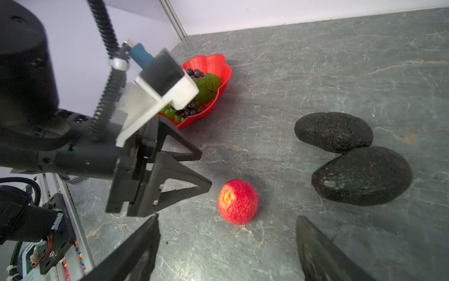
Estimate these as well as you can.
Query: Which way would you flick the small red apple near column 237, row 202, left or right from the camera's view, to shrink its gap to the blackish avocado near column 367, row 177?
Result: right
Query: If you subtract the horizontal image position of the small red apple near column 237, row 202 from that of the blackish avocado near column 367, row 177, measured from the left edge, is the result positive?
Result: yes
